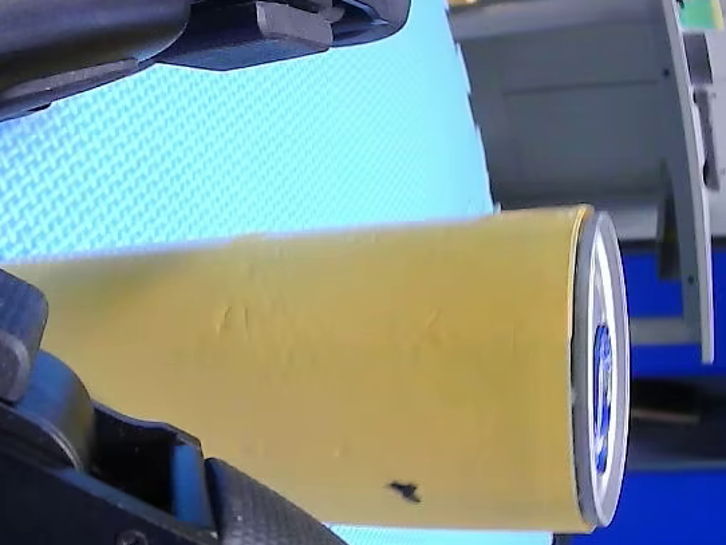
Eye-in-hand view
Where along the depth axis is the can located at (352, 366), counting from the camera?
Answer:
Somewhere near 14.9 centimetres.
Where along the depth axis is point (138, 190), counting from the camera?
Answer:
Somewhere near 25.9 centimetres.
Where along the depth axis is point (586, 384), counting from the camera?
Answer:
Somewhere near 13.9 centimetres.
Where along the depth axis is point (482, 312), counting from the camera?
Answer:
Somewhere near 14.4 centimetres.
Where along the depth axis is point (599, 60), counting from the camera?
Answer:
Somewhere near 220.8 centimetres.
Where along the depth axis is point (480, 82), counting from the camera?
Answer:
Somewhere near 237.1 centimetres.
